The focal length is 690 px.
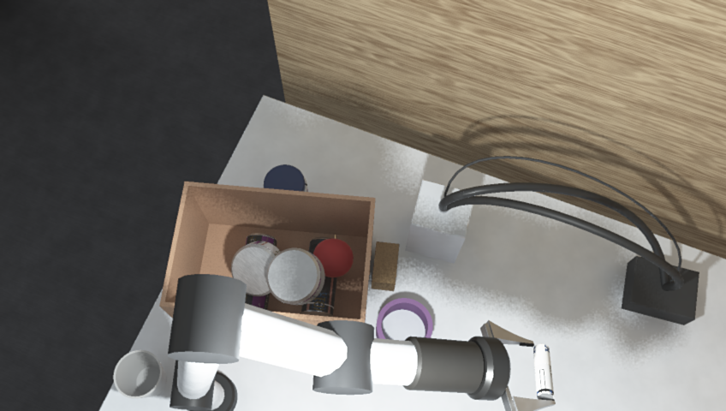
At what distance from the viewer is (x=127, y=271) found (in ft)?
6.05

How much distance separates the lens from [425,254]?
3.958 feet

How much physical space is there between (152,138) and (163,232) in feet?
0.97

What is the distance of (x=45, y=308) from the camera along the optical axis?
180.2cm

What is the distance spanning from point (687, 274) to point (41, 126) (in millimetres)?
1745

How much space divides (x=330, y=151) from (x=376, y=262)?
0.826 feet

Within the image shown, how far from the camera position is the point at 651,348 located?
1.16m

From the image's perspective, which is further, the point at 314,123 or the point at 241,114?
the point at 241,114

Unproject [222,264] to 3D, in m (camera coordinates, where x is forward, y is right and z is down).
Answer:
(1.201, -0.246, 0.102)

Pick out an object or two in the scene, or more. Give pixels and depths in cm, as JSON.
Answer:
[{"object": "battery", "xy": [543, 372], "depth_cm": 76.1}, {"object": "can", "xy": [253, 266], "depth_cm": 108.9}, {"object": "cup", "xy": [139, 375], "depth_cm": 112.6}, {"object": "box", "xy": [385, 266], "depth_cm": 115.6}]

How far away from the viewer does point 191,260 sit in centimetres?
113.1

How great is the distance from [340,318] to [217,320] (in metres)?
0.46

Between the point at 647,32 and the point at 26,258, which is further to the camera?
the point at 26,258

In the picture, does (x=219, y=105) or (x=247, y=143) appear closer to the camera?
(x=247, y=143)

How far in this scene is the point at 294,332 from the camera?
61.5cm

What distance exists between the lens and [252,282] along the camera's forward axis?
1093mm

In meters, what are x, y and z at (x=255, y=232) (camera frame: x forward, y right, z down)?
(1.224, -0.191, 0.048)

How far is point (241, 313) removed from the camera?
1.886 ft
